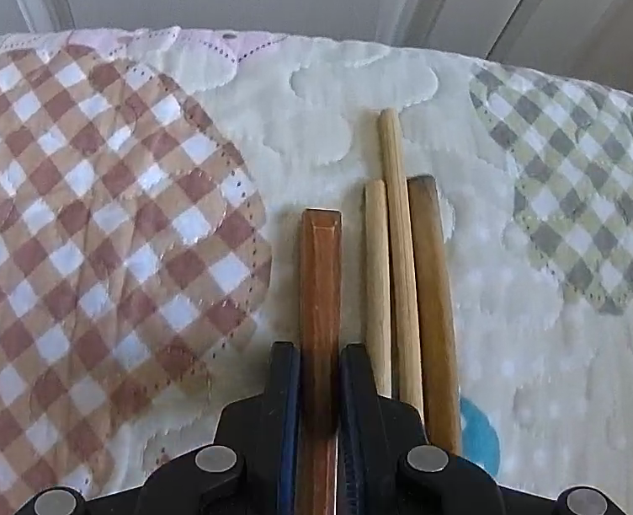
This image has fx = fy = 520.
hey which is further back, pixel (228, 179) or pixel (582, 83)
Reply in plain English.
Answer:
I'd go with pixel (582, 83).
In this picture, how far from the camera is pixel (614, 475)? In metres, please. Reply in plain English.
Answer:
It's about 0.129 m away.
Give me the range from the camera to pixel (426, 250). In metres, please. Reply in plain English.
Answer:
Estimated at 0.139 m.
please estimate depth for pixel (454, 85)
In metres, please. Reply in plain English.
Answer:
About 0.162 m from the camera.
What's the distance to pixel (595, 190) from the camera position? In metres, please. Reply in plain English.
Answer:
Its depth is about 0.157 m.
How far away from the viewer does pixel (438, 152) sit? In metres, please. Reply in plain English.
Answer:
Depth: 0.153 m.
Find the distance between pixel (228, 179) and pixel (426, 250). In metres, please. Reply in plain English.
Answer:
Roughly 0.058 m in a straight line.
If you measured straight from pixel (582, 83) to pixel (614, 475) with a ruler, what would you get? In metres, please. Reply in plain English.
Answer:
Best guess: 0.141 m.
